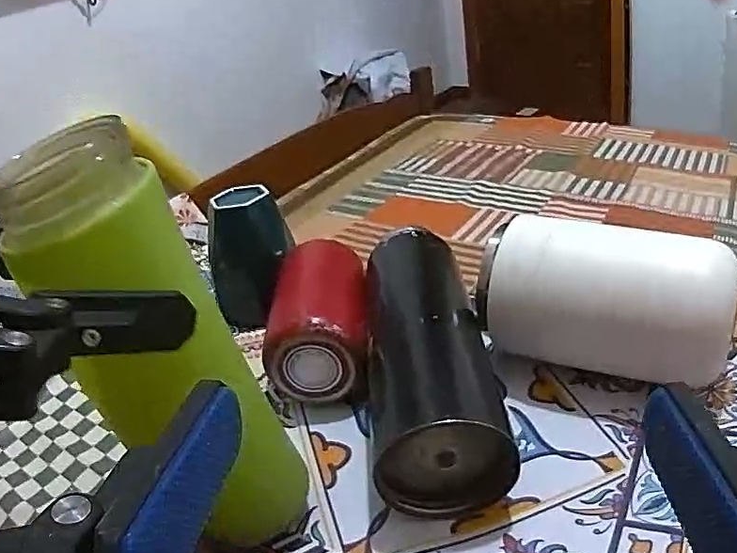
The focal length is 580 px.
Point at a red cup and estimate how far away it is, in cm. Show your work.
Position in the image: (317, 320)
Edges: (268, 321), (367, 321)
Size in pixels = 367 − 268 = 99 px
Physical size ≈ 5.5 cm
Depth = focal length × physical size / size in pixels = 580 × 5.5 / 99 = 32.2 cm
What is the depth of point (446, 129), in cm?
143.2
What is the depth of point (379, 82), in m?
2.054
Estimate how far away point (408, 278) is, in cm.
33.0
